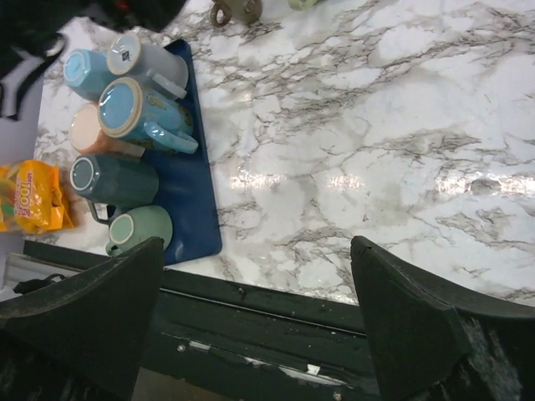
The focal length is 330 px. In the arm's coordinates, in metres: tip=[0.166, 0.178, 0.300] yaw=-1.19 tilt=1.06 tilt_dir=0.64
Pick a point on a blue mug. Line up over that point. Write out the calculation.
Blue mug: at (138, 116)
Where the gripper would land: (361, 245)
Gap right in the image ≈ -0.255 m
Gap up in the image ≈ 0.169 m
Image right, in the arm's axes = (cos(yaw), sin(yaw)) = (cos(-1.19), sin(-1.19)) = (0.372, -0.928)
Image up, in the arm's axes = (-sin(yaw), cos(yaw)) = (0.928, 0.372)
Move = gap right × image right + gap up × image up = -0.255 × (0.372, -0.928) + 0.169 × (0.928, 0.372) = (0.062, 0.300) m
Goal = tip + move = (0.166, 0.178) + (0.062, 0.300) = (0.228, 0.478) m
Length of the move = √(0.062² + 0.300²) = 0.306 m
Lined up to begin with (within 0.02 m)? 0.306 ≥ 0.02, so no
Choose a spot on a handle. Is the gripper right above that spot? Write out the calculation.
Handle: at (180, 142)
Where the gripper would land: (361, 245)
Gap right in the image ≈ -0.226 m
Gap up in the image ≈ 0.144 m
Image right, in the arm's axes = (cos(yaw), sin(yaw)) = (cos(-1.19), sin(-1.19)) = (0.372, -0.928)
Image up, in the arm's axes = (-sin(yaw), cos(yaw)) = (0.928, 0.372)
Move = gap right × image right + gap up × image up = -0.226 × (0.372, -0.928) + 0.144 × (0.928, 0.372) = (0.050, 0.263) m
Goal = tip + move = (0.166, 0.178) + (0.050, 0.263) = (0.216, 0.441) m
Length of the move = √(0.050² + 0.263²) = 0.268 m
Lined up (within 0.02 m)? 0.268 ≥ 0.02, so no
